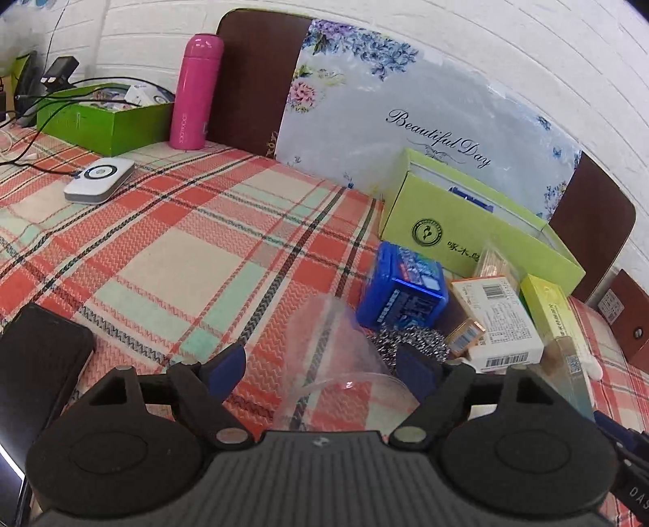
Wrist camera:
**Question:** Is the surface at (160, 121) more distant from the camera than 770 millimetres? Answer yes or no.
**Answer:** no

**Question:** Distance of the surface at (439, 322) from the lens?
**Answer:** 223 millimetres

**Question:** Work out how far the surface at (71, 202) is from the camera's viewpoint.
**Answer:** 231 millimetres

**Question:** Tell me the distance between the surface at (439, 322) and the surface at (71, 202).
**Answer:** 374 millimetres

